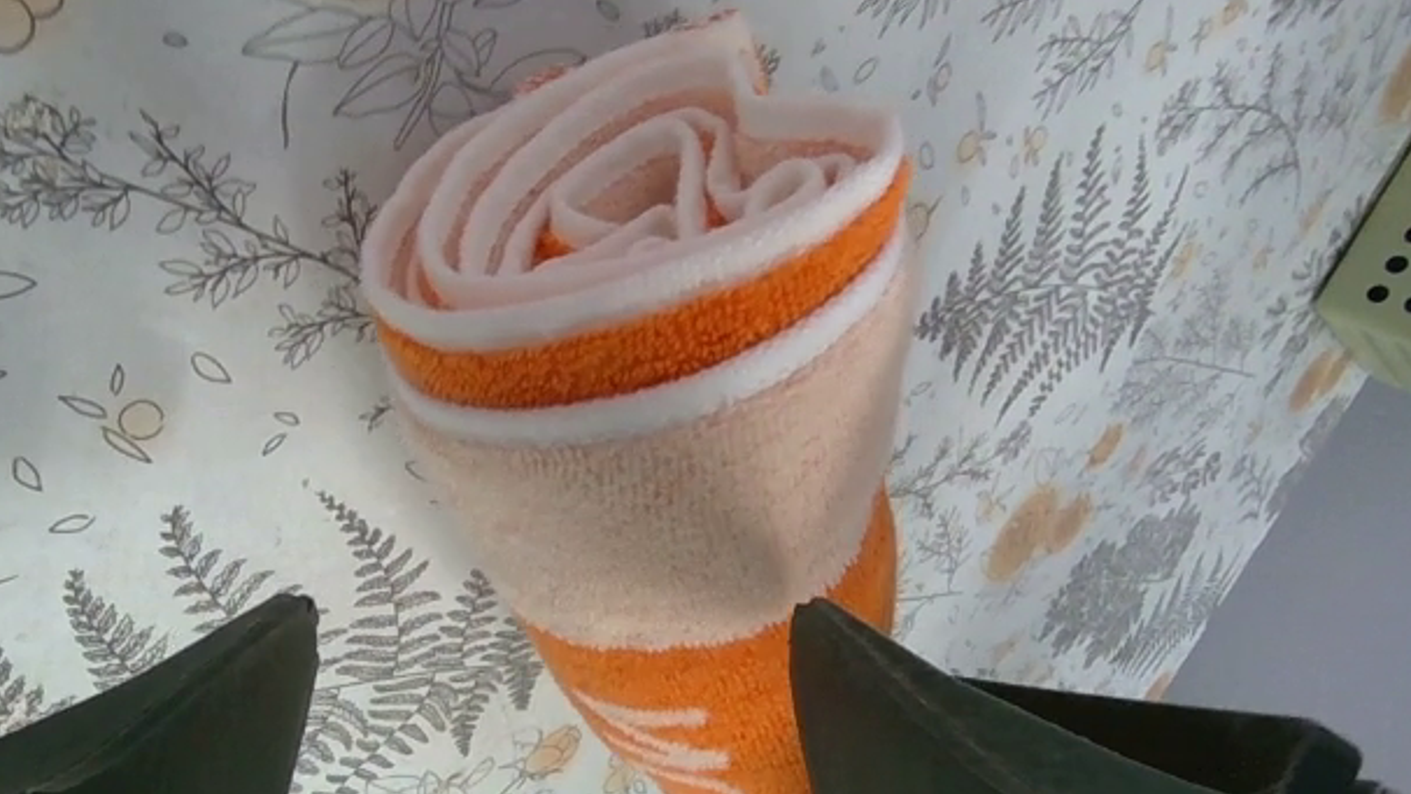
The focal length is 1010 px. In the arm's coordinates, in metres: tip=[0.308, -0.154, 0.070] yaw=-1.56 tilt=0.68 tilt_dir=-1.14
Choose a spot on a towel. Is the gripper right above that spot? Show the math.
Towel: pixel (641, 287)
Spot straight below the gripper: (509, 576)
Gap right in the image ≈ 0.012 m
Gap up in the image ≈ 0.051 m
Image right, in the arm's axes = (cos(yaw), sin(yaw)) = (cos(-1.56), sin(-1.56)) = (0.011, -1.000)
Image up, in the arm's axes = (-sin(yaw), cos(yaw)) = (1.000, 0.011)
Move = gap right * image right + gap up * image up = 0.012 * (0.011, -1.000) + 0.051 * (1.000, 0.011) = (0.051, -0.011) m
Goal = tip + move = (0.308, -0.154) + (0.051, -0.011) = (0.359, -0.165) m
Distance to move = sqrt(0.051^2 + (-0.011)^2) = 0.052 m
Lined up (within 0.02 m)? 0.052 >= 0.02, so no
